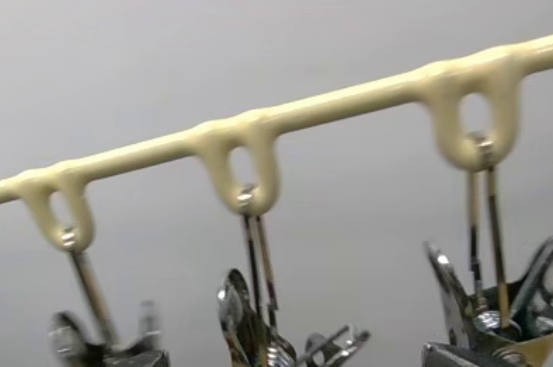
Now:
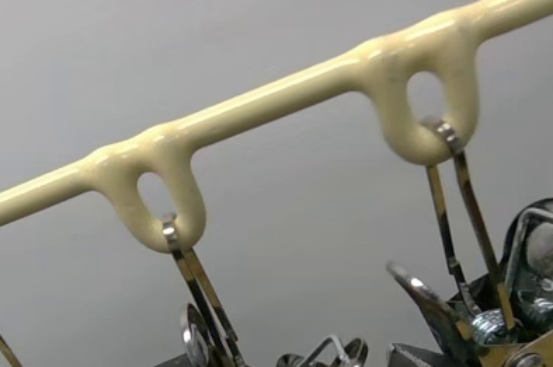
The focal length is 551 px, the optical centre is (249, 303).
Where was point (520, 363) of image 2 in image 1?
on the gripper
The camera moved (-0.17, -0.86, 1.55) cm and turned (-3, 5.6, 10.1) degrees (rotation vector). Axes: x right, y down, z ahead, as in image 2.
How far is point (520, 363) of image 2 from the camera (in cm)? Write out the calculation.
Same point in image 1: it moves with the camera, so can't triangulate
Depth ≈ 11.3 cm
